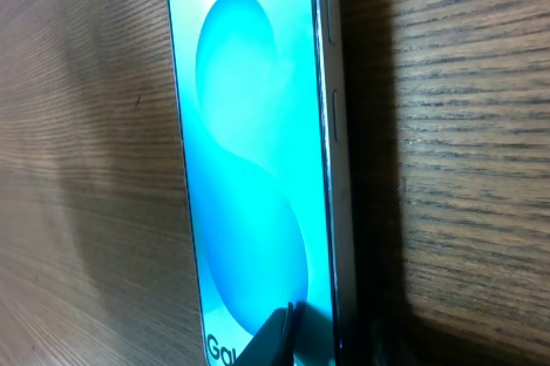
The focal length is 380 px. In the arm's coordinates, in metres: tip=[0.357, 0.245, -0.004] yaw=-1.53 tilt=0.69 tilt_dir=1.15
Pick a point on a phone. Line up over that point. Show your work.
Phone: at (256, 24)
Where the gripper would land: (328, 326)
Gap right in the image ≈ -0.019 m
Gap up in the image ≈ 0.074 m
Image right, in the arm's axes = (cos(yaw), sin(yaw)) = (cos(-1.53), sin(-1.53)) = (0.041, -0.999)
Image up, in the arm's axes = (-sin(yaw), cos(yaw)) = (0.999, 0.041)
Move = gap right × image right + gap up × image up = -0.019 × (0.041, -0.999) + 0.074 × (0.999, 0.041) = (0.073, 0.022) m
New position = tip + move = (0.357, 0.245) + (0.073, 0.022) = (0.430, 0.267) m
Distance to move = √(0.073² + 0.022²) = 0.076 m
Lined up before the move (within 0.02 m)? 0.076 ≥ 0.02, so no
